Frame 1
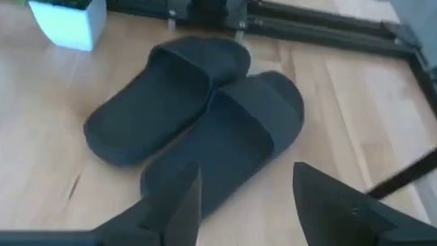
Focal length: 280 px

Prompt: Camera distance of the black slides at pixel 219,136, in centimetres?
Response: approximately 29.0 cm

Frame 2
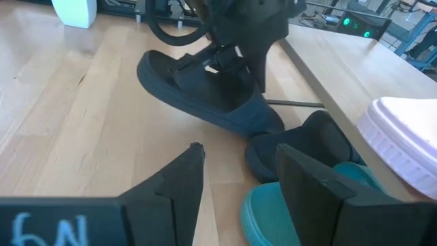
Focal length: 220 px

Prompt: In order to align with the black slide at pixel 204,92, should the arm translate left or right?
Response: left

